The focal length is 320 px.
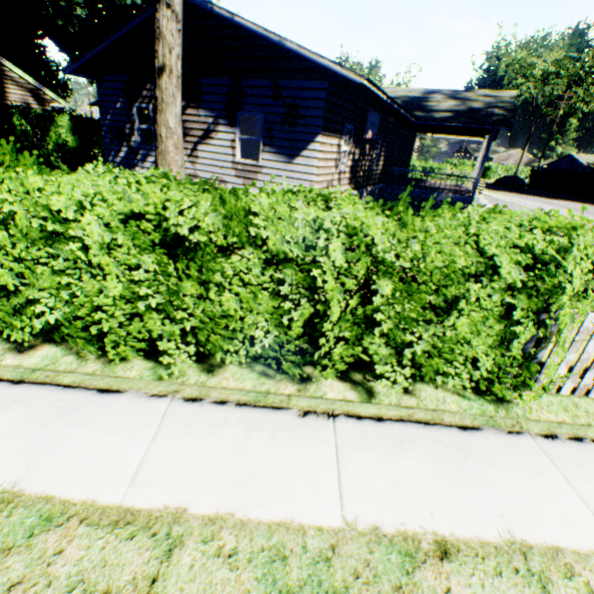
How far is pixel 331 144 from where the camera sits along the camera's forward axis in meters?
10.6

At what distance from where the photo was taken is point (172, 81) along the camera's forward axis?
7510 mm

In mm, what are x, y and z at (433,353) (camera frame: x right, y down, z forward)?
(1543, 632, 3682)

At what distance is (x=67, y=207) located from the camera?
316cm

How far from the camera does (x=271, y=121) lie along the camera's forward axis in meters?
10.2

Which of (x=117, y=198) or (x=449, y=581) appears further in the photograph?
(x=117, y=198)

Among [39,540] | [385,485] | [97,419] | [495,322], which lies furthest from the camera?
[495,322]

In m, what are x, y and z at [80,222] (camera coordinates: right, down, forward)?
(-2.34, -0.80, 3.40)

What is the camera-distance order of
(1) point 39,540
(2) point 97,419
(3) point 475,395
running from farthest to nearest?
(3) point 475,395
(2) point 97,419
(1) point 39,540

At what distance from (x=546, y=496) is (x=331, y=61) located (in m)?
9.76

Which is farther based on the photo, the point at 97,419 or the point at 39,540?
the point at 97,419

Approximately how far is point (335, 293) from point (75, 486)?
286cm

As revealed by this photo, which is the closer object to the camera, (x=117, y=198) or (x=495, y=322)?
(x=117, y=198)

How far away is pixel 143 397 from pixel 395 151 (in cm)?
2167

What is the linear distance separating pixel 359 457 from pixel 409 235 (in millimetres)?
2236

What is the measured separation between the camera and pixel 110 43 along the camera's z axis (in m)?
11.3

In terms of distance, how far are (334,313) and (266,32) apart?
365 inches

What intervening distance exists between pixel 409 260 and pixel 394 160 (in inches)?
792

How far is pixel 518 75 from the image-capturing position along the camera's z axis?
6704 cm

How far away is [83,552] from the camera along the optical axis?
2208 millimetres

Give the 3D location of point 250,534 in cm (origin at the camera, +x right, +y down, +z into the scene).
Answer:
(-35, 177, 243)

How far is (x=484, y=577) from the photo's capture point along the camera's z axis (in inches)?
93.2

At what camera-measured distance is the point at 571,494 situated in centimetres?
306
